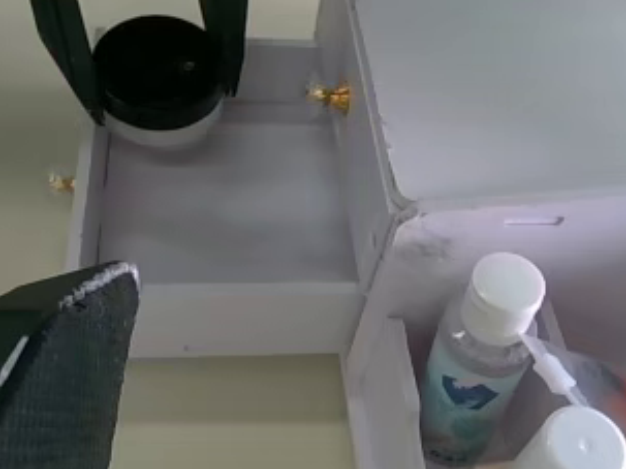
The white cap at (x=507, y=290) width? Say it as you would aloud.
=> two centimetres
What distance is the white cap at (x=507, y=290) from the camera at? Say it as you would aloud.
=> twenty-four centimetres
